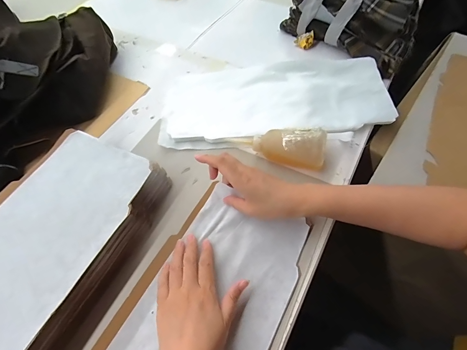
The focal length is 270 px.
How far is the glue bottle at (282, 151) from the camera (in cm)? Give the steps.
Endpoints: (224, 139), (327, 139)
True span ≈ 17.1 cm
Span in pixels = 327 - 224 = 103 px
Depth = focal length × true span / span in pixels = 270 × 17.1 / 103 = 44.8 cm
